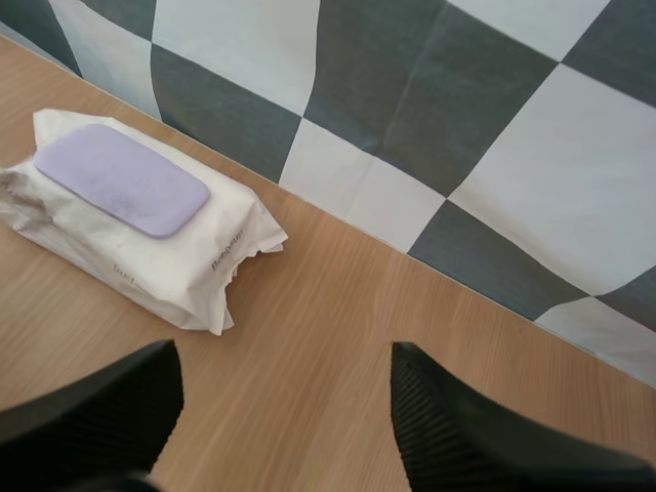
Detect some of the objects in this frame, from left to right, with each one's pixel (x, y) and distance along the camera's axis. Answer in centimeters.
1. purple soap bar: [105, 167], 28.5 cm
2. white tissue packet: [182, 278], 27.7 cm
3. checkered cloth: [507, 148], 28.8 cm

